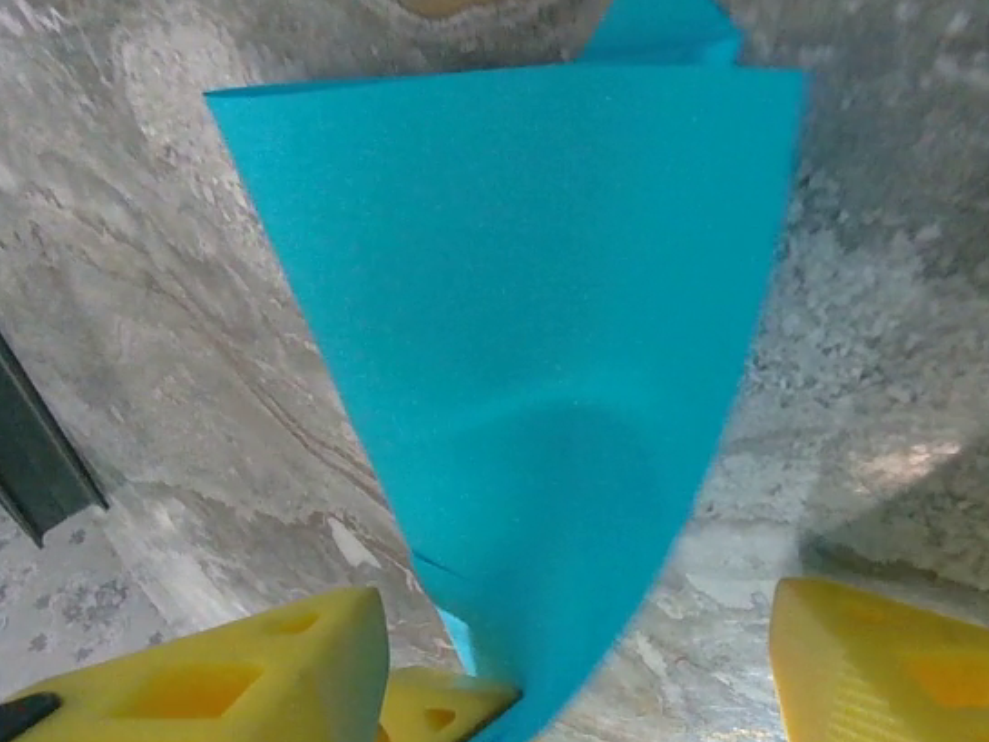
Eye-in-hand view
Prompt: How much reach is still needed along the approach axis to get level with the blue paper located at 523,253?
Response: 0.7 in.

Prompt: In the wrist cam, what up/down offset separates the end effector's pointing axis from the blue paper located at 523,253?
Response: 1.7 in up.

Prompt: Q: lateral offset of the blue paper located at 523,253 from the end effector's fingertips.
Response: 0.3 in to the left.

